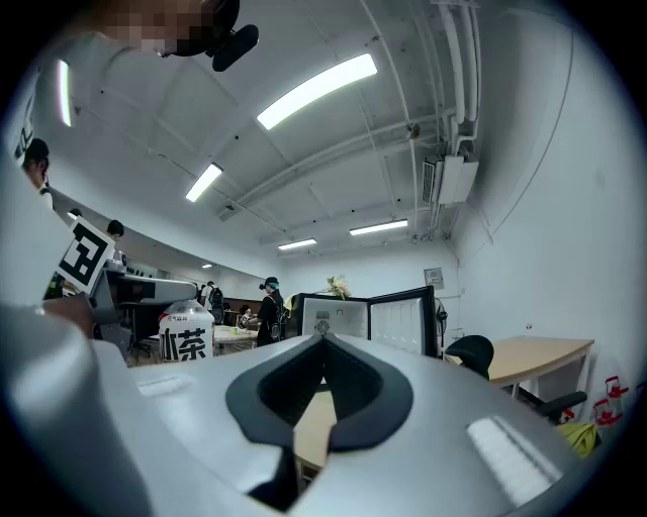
Question: what is distance between point (289, 117) and point (333, 137)
Answer in cm. A rough figure will do.
Answer: Around 73 centimeters.

Question: Is point (286, 252) located more distant from the camera compared to point (245, 177)? Reply YES or NO.
Answer: YES

Question: Quick one: depth of point (289, 117) in cm? A rough figure will do.
Answer: Close to 174 centimeters.

